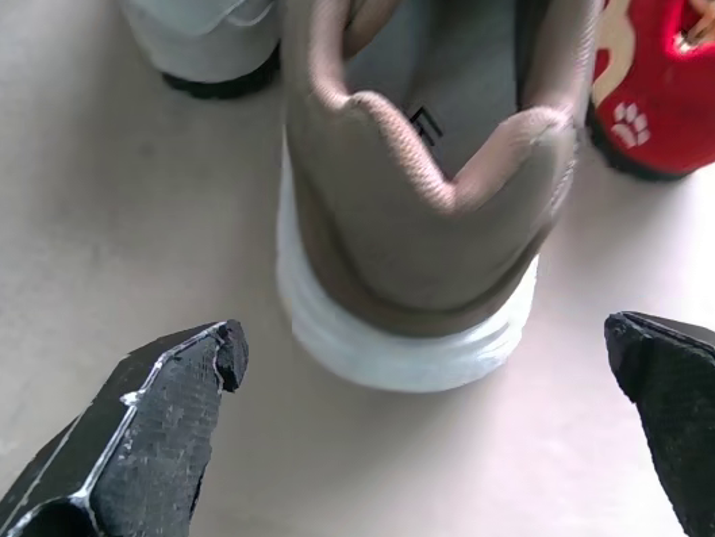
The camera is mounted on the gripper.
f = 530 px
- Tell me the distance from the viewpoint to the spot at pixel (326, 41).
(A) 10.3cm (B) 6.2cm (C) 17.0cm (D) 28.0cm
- A
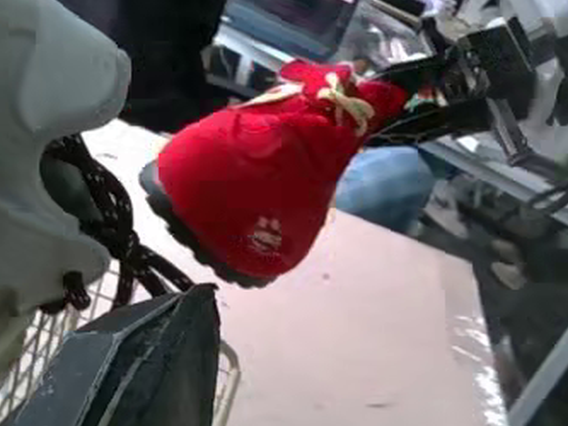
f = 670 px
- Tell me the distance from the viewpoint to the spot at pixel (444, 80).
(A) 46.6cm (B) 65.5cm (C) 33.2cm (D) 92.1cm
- C
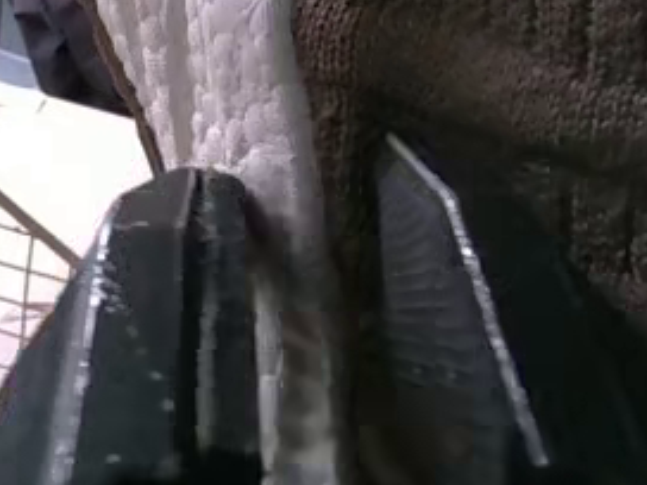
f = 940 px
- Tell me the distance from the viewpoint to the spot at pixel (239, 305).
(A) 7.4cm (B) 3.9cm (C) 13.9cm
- A
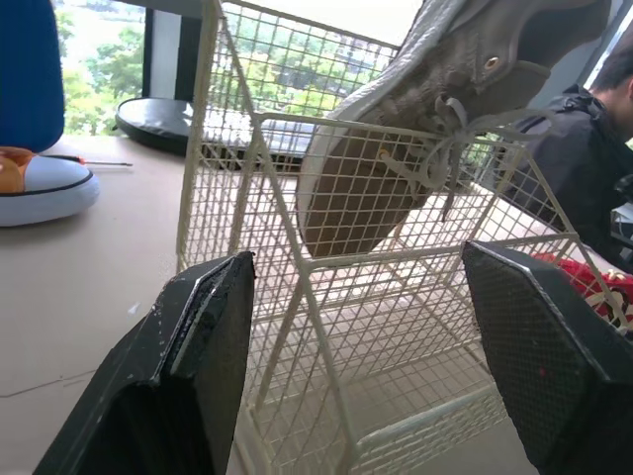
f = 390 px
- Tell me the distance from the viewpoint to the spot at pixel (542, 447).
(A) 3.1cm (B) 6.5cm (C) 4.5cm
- B
